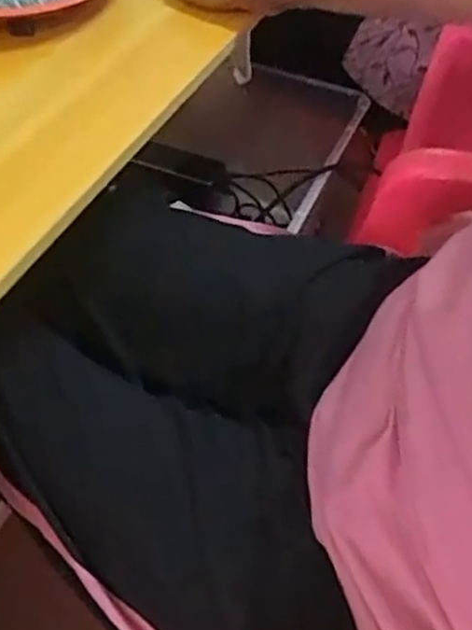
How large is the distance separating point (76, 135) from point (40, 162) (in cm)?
3.2

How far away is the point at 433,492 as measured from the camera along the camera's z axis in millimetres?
301

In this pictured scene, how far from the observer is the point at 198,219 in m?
0.563

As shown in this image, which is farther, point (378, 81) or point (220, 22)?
point (378, 81)

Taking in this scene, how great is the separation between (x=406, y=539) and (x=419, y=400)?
0.203ft

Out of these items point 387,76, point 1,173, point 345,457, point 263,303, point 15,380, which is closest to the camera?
point 345,457

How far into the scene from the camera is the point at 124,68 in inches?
19.89

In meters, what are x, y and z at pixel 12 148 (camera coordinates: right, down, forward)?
(-0.141, -0.105, 0.423)

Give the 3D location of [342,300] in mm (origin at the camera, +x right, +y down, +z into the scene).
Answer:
(74, -10, 485)

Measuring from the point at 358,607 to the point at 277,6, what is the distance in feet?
1.413

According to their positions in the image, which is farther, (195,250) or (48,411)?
(195,250)

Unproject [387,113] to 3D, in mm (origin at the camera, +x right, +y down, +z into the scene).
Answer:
(174, -233, 809)

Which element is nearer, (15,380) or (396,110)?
(15,380)

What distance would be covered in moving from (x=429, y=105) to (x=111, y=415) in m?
0.466

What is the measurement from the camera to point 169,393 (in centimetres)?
49.2

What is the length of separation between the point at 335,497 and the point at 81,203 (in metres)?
0.217

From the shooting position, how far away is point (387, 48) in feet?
2.483

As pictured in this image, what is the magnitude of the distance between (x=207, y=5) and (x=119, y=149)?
0.591 feet

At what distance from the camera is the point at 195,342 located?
0.502 m

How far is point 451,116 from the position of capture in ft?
2.358

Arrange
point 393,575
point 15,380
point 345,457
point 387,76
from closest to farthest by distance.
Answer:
point 393,575 < point 345,457 < point 15,380 < point 387,76

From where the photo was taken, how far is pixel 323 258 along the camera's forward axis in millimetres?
519

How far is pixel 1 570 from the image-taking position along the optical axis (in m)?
0.721
